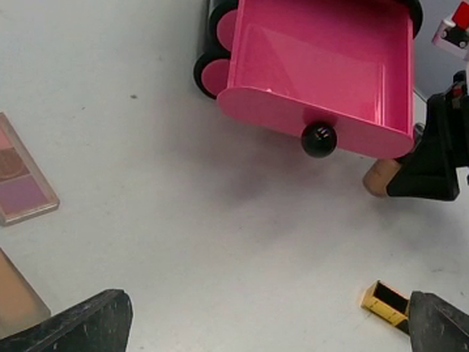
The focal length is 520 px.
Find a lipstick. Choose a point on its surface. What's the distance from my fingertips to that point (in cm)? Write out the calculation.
Where the fingertips would meet: pixel (266, 303), depth ≈ 14.9 cm
Lipstick: pixel (386, 304), depth ≈ 48.3 cm
Ahead = object depth - fingertip depth = 48.3 - 14.9 = 33.4 cm
Right of the fingertips ≈ 10.0 cm
Down from the fingertips ≈ 3.8 cm
Distance = √(ahead² + right² + down²) = √(33.4² + 10.0² + 3.8²) = 35.1 cm
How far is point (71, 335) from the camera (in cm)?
11.2
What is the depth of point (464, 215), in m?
0.63
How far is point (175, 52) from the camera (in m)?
0.59
